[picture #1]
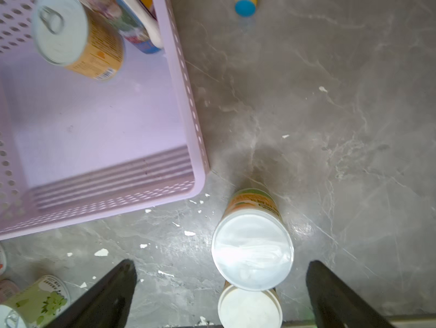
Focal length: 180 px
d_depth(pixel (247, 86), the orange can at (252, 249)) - 7.2cm
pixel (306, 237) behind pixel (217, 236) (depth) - 6.6cm
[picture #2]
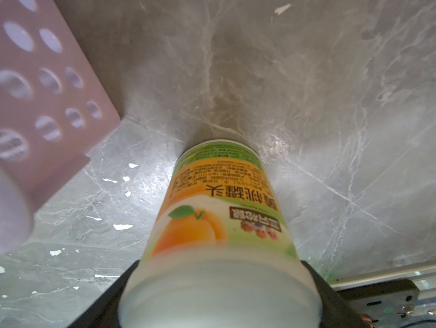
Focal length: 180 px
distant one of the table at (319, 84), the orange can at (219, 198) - the table
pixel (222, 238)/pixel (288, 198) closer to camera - pixel (222, 238)
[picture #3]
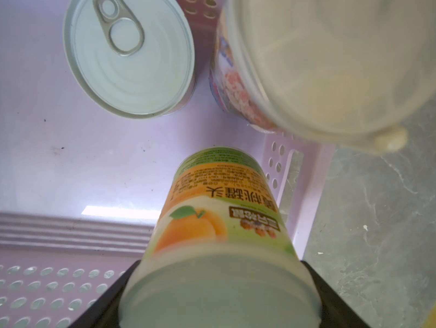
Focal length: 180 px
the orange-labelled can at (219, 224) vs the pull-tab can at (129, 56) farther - the pull-tab can
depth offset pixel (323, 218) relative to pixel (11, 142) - 6.2cm
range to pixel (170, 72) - 12.0cm
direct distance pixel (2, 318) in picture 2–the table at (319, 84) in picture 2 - 43.3cm
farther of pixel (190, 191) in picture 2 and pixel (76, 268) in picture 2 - pixel (76, 268) in picture 2
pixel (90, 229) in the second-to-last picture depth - 16.8cm
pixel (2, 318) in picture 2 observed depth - 23.7cm
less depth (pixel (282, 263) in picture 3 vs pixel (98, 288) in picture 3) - pixel (282, 263) in picture 3
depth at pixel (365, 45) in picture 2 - 10.6cm
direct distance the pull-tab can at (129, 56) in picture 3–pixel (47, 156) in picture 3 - 14.3cm
